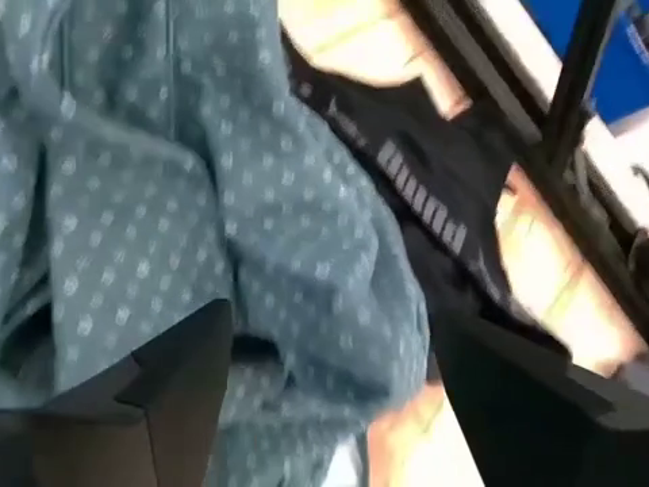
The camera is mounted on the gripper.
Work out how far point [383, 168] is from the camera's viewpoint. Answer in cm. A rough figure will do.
25 centimetres
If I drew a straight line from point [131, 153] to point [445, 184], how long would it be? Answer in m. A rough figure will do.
0.19 metres
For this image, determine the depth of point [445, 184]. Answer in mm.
282 millimetres
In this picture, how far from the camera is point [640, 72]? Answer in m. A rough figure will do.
1.45 metres
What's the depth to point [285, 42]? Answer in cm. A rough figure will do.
26 centimetres
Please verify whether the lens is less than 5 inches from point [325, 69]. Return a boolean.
False
